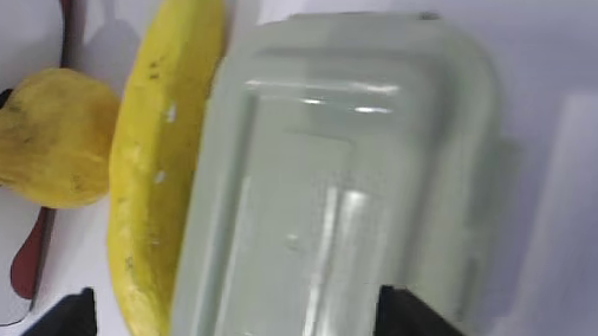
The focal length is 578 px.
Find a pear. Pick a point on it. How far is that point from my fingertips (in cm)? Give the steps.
Where the fingertips would meet: pixel (232, 327), depth ≈ 12.1 cm
Pear: pixel (39, 139), depth ≈ 28.1 cm
Ahead = object depth - fingertip depth = 28.1 - 12.1 = 16.0 cm
Right of the fingertips ≈ -9.4 cm
Down from the fingertips ≈ -5.7 cm
Straight-line distance = √(ahead² + right² + down²) = √(16.0² + (-9.4)² + (-5.7)²) = 19.4 cm
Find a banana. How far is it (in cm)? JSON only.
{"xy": [159, 156], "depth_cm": 26.5}
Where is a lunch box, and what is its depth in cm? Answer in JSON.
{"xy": [331, 238], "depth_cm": 17.3}
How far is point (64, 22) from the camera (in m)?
0.356
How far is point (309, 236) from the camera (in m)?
0.178
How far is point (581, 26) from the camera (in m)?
0.185
